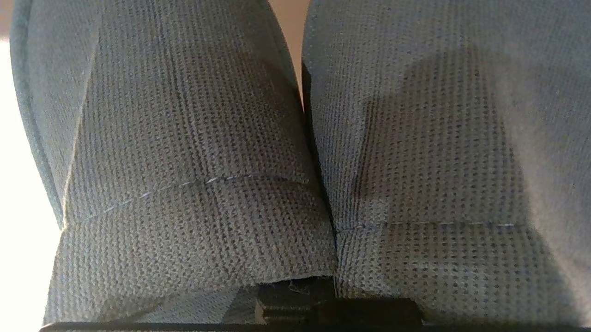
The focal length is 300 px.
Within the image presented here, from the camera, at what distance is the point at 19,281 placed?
0.347m

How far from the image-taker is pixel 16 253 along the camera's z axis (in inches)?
13.79

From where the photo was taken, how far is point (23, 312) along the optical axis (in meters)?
0.344
